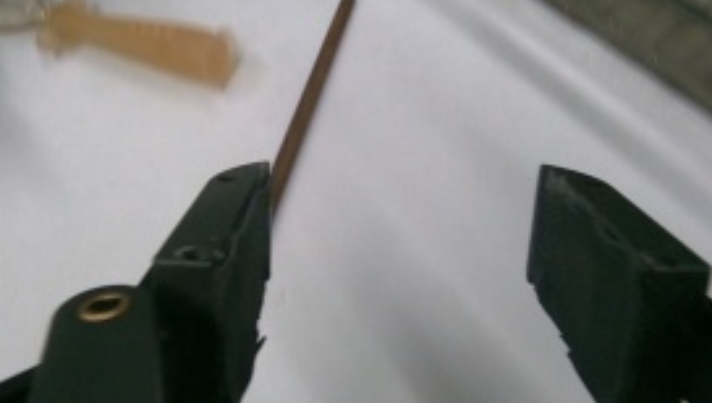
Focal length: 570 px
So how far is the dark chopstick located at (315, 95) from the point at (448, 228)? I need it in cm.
6.6 cm.
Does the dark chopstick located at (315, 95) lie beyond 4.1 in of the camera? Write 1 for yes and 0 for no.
1
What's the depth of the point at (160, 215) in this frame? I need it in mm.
180 mm.
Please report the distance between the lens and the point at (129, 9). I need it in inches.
8.8 in.
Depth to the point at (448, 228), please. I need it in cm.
16.7 cm.
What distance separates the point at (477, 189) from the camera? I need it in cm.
17.2 cm.
